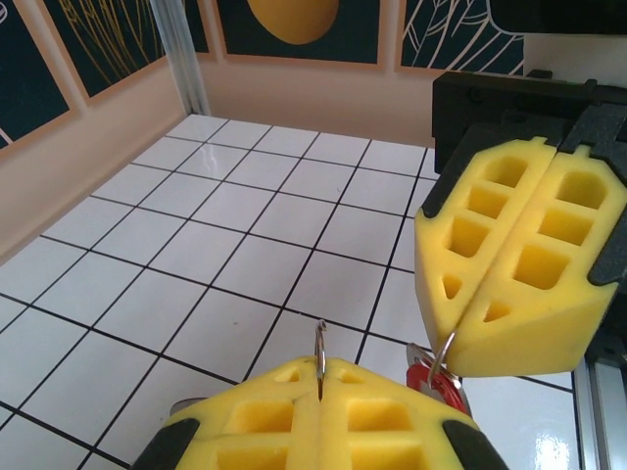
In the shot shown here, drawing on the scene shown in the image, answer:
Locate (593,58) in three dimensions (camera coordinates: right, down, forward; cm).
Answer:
(8.7, -5.5, 11.8)

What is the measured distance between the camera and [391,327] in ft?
1.383

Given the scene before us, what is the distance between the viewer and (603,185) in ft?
0.313

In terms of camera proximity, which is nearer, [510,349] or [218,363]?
[510,349]

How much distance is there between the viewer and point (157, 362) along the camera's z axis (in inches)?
16.08

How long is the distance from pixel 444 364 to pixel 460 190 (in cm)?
4.8

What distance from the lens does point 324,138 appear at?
719 millimetres

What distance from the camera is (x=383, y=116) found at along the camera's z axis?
0.737 m

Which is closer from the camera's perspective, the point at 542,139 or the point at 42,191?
the point at 542,139

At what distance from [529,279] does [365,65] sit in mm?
672

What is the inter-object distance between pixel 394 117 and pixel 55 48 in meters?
0.567

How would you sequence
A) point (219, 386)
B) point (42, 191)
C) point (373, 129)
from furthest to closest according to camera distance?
1. point (373, 129)
2. point (42, 191)
3. point (219, 386)

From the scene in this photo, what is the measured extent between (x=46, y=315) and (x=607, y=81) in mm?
555

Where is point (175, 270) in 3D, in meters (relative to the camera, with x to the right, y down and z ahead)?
(-0.176, 0.044, 0.503)

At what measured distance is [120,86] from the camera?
0.700 meters

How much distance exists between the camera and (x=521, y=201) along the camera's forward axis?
0.101 m

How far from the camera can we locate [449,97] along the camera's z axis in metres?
0.141

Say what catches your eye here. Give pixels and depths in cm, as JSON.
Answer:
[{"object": "red-tagged key", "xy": [431, 377], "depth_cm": 9.8}]
